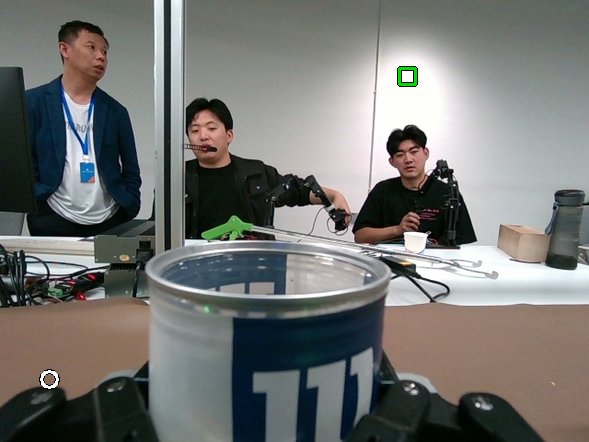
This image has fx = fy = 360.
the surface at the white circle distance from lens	40cm.
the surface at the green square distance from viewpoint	365cm.
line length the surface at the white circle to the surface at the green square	393cm.
